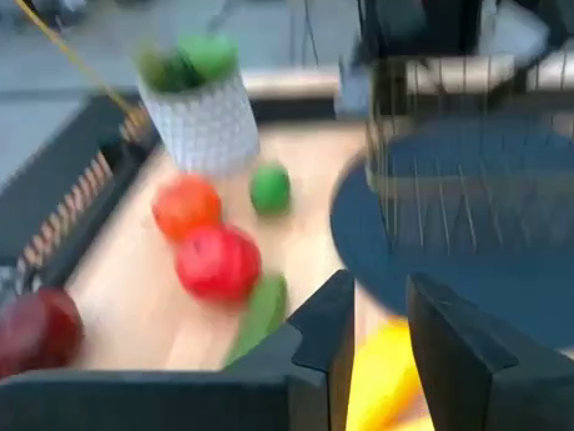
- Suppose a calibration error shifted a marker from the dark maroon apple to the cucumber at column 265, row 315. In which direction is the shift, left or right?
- right
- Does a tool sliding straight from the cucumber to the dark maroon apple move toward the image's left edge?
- yes
